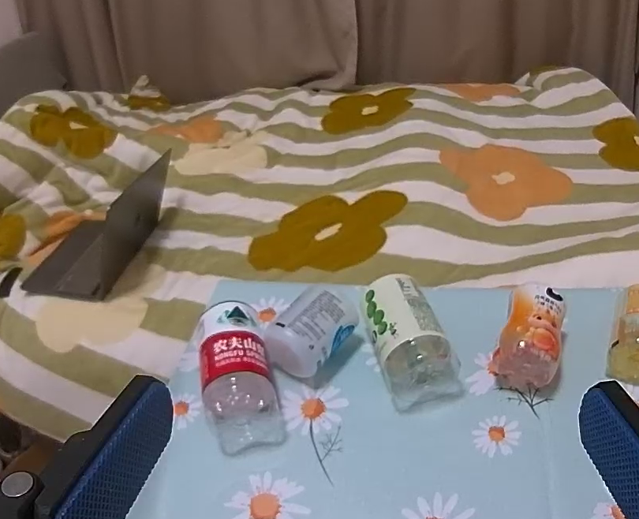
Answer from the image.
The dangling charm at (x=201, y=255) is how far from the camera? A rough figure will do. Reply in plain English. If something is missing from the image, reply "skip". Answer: skip
Find the distance between the point at (x=309, y=61) and the camera. A rough figure will do. Reply in plain English. Answer: Estimated at 156 centimetres.
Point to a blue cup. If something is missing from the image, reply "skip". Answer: skip
Order the point at (x=370, y=167) and the open laptop by distance to the camera: which is closest? Reply in plain English. If something is missing from the image, reply "skip". Answer: The open laptop.
Where in the image do you see the flowered striped duvet, and how far from the camera (in centimetres)? If something is missing from the image, reply "skip". Answer: (x=383, y=187), 99 centimetres
